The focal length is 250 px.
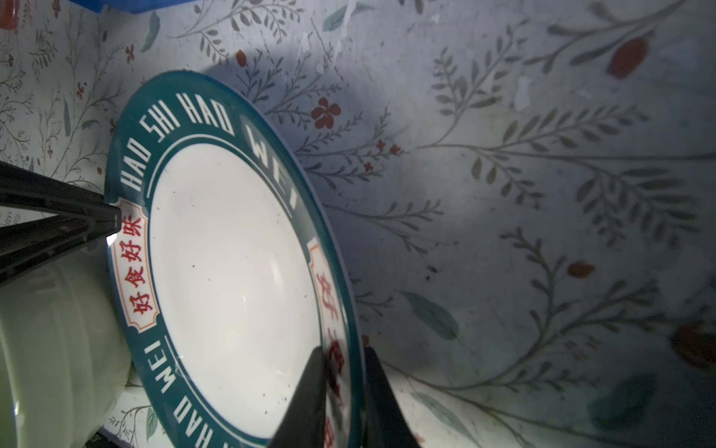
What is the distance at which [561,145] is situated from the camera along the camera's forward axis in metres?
0.08

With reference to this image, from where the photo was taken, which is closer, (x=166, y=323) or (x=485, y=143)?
(x=485, y=143)

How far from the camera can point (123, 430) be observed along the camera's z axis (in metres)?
0.23

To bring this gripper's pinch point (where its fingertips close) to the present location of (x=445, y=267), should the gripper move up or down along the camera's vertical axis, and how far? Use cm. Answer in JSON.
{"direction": "up", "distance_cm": 3.2}

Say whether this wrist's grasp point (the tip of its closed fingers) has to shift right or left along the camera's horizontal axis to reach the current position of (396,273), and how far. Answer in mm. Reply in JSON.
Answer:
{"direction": "right", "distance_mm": 23}

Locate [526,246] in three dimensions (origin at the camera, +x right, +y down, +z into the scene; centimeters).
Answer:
(6.3, 0.9, 8.8)

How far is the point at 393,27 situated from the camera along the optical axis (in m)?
0.10

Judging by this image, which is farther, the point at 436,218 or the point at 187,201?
the point at 187,201

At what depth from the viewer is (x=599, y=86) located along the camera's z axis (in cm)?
7.6

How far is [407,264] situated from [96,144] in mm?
270

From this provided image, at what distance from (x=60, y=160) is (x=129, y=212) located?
0.17m

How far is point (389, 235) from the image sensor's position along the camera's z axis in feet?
0.35

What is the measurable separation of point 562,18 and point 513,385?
0.385 ft

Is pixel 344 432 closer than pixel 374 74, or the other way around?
pixel 344 432

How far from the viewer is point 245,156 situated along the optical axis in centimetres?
11.2

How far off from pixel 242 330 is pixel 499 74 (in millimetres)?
159

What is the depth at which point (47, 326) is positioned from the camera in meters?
0.14

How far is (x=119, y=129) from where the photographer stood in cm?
13.9

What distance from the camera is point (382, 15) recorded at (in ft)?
0.34

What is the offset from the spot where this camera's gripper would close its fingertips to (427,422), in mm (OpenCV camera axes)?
(36, 31, 12)

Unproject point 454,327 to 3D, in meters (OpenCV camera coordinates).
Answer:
(0.043, 0.040, 0.099)

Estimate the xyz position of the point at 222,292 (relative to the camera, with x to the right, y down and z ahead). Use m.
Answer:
(-0.069, 0.039, 0.141)

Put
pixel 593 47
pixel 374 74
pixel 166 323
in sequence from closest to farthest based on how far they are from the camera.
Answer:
pixel 593 47 < pixel 374 74 < pixel 166 323

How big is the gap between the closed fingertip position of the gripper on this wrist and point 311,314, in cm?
2.7

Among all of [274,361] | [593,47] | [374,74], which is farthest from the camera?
[274,361]

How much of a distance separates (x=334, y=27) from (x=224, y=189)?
3.47 inches
